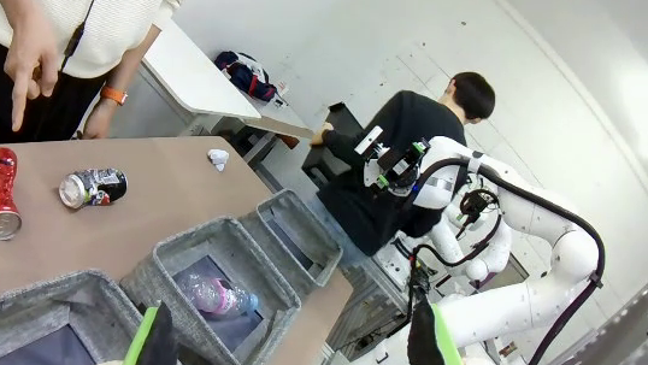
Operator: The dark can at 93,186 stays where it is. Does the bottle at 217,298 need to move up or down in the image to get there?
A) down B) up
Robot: B) up
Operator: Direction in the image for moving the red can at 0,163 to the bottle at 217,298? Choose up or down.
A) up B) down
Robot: B) down
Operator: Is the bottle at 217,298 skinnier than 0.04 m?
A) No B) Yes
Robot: A) No
